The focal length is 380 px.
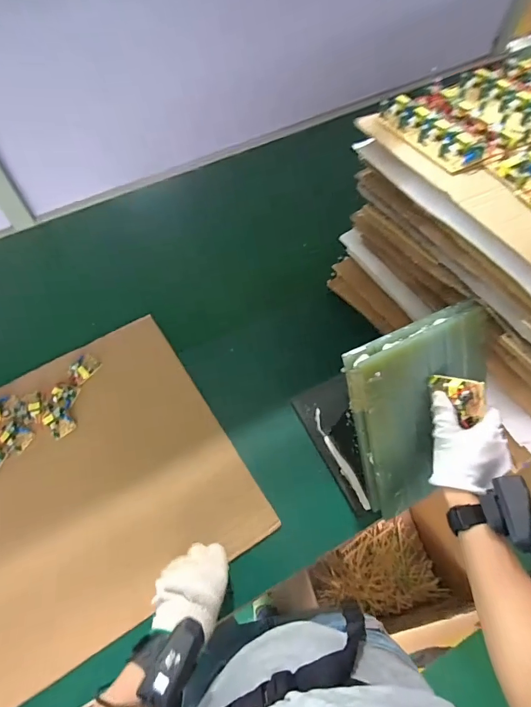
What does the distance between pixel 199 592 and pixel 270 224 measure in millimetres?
733

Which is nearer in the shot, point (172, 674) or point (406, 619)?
point (172, 674)

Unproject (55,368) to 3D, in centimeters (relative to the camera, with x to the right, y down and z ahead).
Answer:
(-33.5, 2.6, 58.6)

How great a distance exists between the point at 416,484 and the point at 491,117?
0.465m

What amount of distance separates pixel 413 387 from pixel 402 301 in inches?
7.32

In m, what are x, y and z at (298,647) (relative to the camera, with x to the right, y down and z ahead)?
(0.034, 0.308, 0.366)

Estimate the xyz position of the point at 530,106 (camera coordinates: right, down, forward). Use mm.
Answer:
(308, -284, 488)

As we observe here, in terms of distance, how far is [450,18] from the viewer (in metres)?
1.058

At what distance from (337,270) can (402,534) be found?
0.919m

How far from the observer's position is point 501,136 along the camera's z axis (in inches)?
17.90

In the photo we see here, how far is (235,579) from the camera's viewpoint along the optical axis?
47.4 cm

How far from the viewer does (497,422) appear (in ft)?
1.398

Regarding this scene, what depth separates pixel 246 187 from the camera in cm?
84.1

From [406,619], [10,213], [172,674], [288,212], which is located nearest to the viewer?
[172,674]

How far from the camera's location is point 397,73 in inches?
45.59

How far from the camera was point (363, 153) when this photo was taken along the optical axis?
504 millimetres

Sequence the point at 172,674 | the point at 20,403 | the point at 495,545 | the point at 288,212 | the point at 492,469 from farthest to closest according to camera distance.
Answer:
the point at 288,212 > the point at 20,403 > the point at 492,469 > the point at 495,545 > the point at 172,674

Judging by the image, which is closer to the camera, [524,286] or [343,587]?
[524,286]

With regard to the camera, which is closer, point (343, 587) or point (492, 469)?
point (492, 469)

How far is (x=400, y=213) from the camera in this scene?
0.513 meters

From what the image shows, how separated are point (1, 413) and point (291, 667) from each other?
0.523m

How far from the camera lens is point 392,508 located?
1.642 ft

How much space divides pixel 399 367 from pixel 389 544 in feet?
3.061
